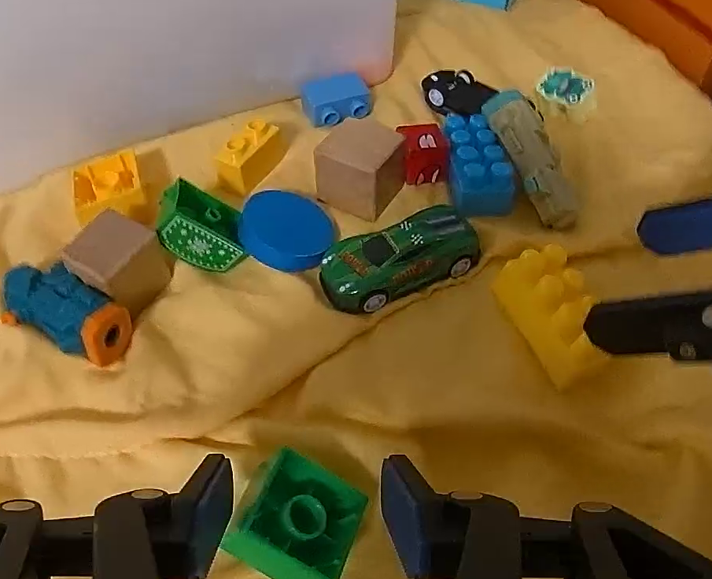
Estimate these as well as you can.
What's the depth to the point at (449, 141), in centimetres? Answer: 26.2 cm
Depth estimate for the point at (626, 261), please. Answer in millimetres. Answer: 236 mm
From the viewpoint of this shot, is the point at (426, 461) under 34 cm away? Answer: yes
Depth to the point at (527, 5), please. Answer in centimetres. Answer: 38.9 cm
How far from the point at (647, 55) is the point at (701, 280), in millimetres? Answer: 188 mm
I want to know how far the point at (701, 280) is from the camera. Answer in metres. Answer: 0.229 m
